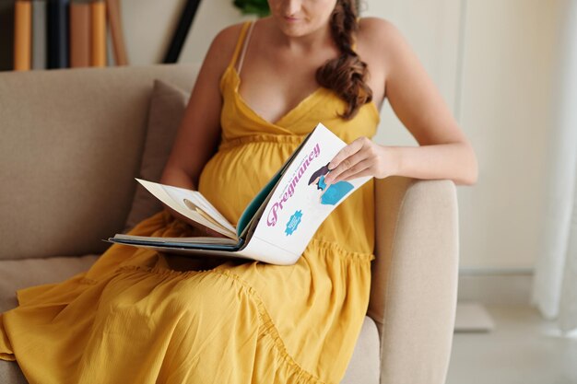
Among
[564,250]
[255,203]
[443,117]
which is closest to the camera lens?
[255,203]

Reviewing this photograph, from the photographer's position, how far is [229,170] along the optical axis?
1.64 m

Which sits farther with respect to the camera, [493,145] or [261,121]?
[493,145]

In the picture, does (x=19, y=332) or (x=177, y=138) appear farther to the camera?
(x=177, y=138)

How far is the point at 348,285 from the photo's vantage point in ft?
4.91

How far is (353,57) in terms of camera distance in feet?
5.43

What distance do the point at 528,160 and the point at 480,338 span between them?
70 centimetres

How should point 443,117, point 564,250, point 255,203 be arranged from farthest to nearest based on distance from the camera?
1. point 564,250
2. point 443,117
3. point 255,203

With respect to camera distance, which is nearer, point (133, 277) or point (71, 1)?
point (133, 277)

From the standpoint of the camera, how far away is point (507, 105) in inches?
104

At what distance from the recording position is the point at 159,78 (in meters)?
2.12

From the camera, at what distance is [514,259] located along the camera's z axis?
109 inches

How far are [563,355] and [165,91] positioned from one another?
145 centimetres

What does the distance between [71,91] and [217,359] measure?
1.10 metres

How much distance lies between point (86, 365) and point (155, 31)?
193 centimetres

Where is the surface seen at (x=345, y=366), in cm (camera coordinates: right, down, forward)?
(11, 32, 135)

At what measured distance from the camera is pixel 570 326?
92.7 inches

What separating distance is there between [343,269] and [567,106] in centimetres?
126

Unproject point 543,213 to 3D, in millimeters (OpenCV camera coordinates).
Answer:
(889, 74, 2541)

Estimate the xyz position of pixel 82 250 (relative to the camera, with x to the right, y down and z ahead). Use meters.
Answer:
(-0.57, 0.16, 2.00)

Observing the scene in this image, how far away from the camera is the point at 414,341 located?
4.81ft

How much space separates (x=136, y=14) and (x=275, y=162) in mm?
1539

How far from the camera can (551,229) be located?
2.48 meters
